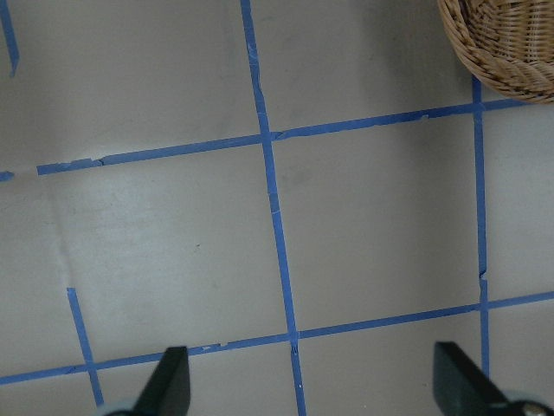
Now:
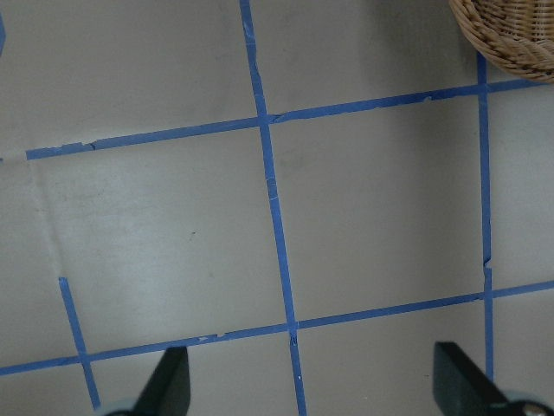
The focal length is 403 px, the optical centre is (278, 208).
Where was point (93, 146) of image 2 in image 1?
[101, 161]
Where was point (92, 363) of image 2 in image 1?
[98, 371]
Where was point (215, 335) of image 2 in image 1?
[219, 345]
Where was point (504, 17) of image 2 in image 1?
[497, 39]
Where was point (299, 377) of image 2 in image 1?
[300, 385]
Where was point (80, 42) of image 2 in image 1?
[91, 62]
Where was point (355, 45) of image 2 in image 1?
[354, 66]
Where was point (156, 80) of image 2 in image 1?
[163, 98]
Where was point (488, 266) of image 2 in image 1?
[484, 278]
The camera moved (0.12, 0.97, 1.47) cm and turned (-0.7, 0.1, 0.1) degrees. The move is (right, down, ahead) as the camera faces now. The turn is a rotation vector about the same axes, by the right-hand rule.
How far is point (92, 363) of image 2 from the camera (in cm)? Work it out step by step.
Same point in image 1: (98, 371)
Lens distortion: small
Without the rotation = (98, 371) rotated by (0.7, -0.1, -0.1) degrees = (98, 366)
Shift in x = 98 - 92 = 6 px, too small to triangulate
Depth ≈ 46.8 cm
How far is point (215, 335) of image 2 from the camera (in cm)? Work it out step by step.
Same point in image 1: (219, 345)
Lens distortion: small
Without the rotation = (219, 345) rotated by (0.7, -0.1, -0.1) degrees = (219, 340)
Shift in y = 340 - 335 = 5 px, too small to triangulate
Depth ≈ 46.9 cm
